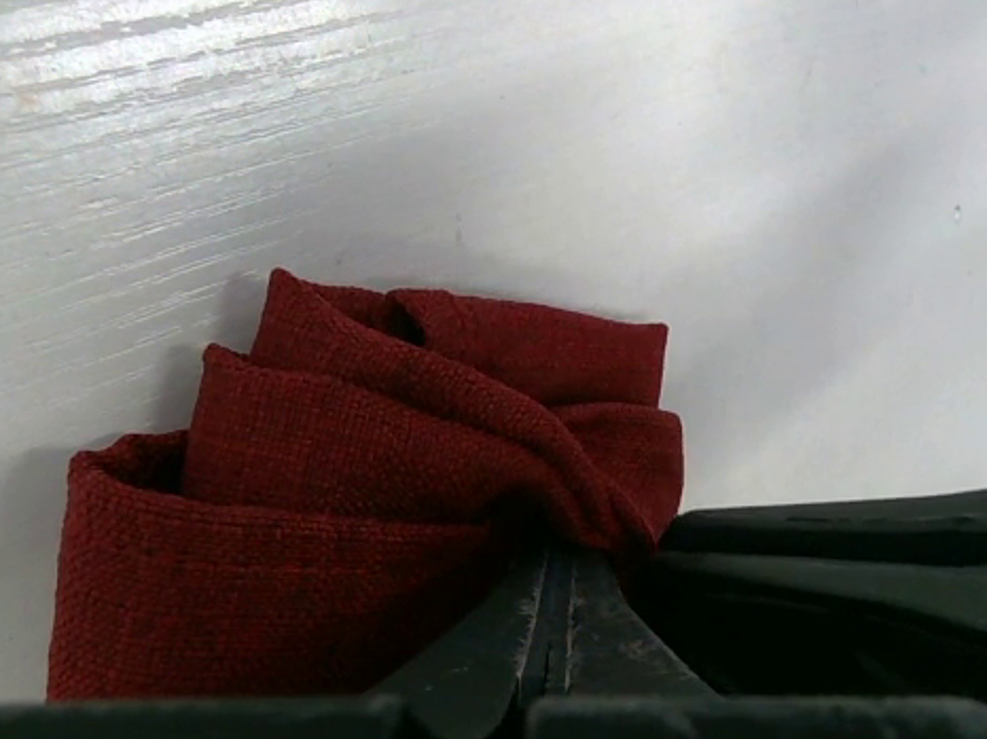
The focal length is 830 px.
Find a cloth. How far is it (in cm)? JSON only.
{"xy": [363, 469], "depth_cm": 10.8}
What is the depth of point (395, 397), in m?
0.112
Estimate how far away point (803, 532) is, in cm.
12.5
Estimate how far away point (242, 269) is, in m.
0.114
